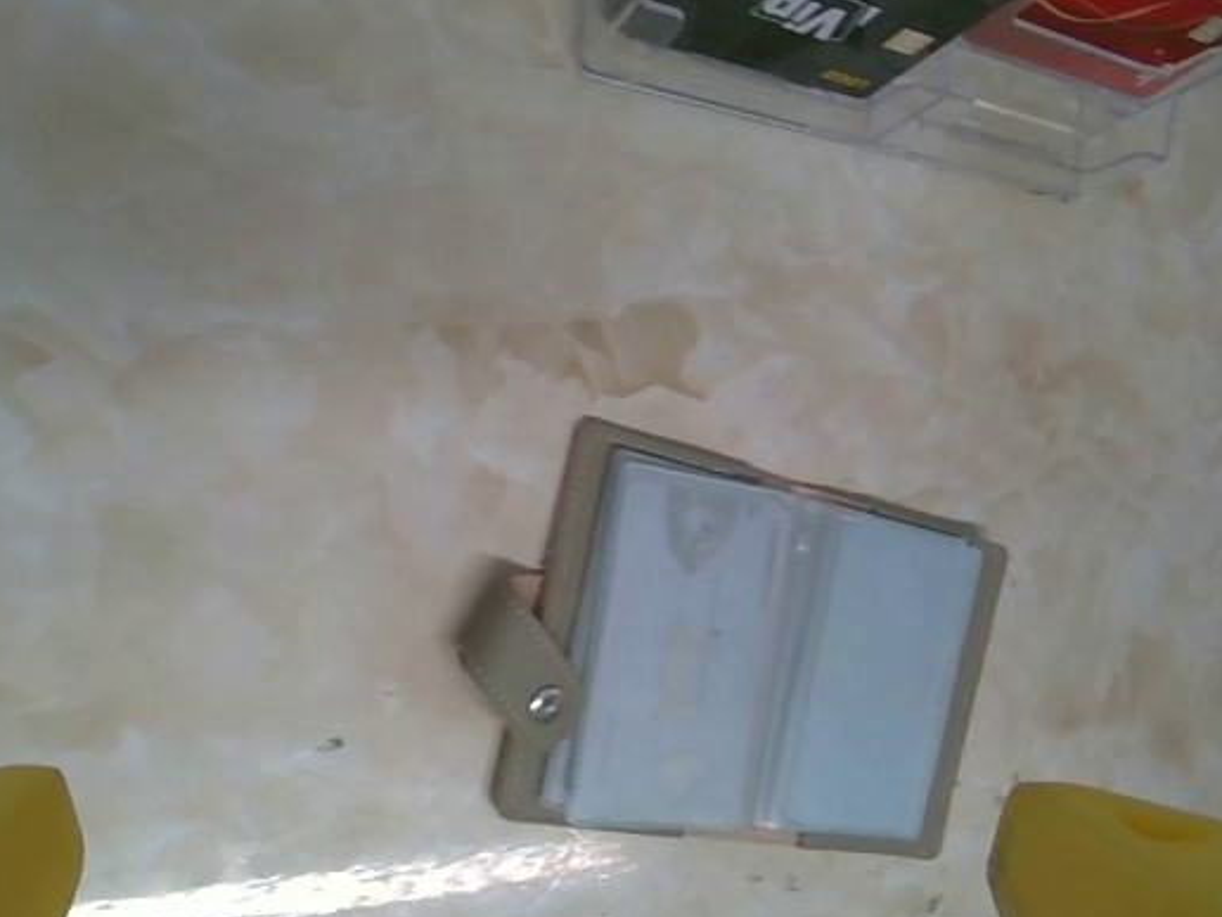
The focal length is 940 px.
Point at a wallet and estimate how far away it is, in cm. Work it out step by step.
Position in the image: (742, 650)
Opposite edges: (678, 834), (761, 472)
Size in the image = sqrt((761 - 678)^2 + (834 - 472)^2) = 371 px
True size: about 10.2 cm
Distance = focal length * true size / size in the image = 940 * 10.2 / 371 = 25.8 cm
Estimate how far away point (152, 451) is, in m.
0.201
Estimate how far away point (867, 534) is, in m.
0.276
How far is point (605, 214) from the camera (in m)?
0.245
